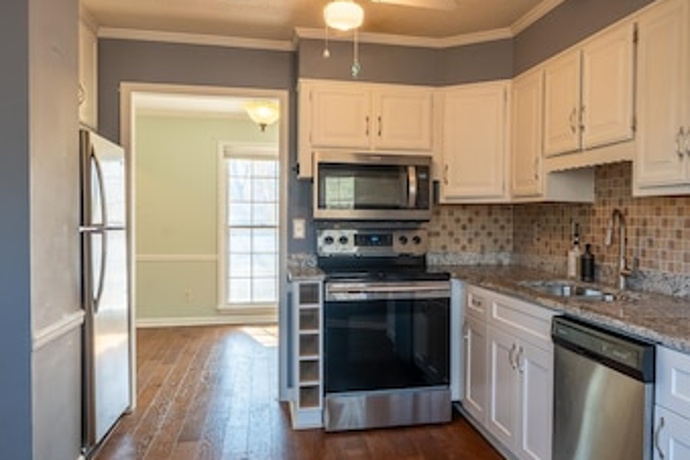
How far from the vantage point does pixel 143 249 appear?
6.80 m

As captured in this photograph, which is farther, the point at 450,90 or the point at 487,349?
the point at 450,90

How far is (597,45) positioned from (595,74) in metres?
0.13

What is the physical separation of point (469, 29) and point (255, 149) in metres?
3.82

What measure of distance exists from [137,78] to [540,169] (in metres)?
2.64

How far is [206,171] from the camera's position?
6.92 metres

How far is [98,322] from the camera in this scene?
3174mm

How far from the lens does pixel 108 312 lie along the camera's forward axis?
3360 mm

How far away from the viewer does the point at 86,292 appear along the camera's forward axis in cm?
305

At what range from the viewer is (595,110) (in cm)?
259

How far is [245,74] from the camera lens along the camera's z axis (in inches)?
158

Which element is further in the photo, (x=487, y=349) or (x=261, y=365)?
(x=261, y=365)

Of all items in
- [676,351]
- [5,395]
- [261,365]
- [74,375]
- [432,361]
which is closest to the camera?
[676,351]

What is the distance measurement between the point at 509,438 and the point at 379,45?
2.54 meters

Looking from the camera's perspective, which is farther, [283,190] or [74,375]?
[283,190]

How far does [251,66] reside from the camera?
401cm

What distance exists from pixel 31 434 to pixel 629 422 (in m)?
2.23

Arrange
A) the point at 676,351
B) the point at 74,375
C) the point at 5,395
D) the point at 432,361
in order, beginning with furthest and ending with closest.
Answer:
the point at 432,361, the point at 74,375, the point at 5,395, the point at 676,351

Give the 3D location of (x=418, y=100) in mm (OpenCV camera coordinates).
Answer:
(500, -852, 3765)

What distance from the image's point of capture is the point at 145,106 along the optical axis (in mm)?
6444

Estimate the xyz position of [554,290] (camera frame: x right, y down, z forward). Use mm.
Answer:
(1113, 316, 2917)

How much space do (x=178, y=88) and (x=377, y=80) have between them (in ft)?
4.31

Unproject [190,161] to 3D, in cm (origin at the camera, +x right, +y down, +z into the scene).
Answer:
(-173, -78, 689)
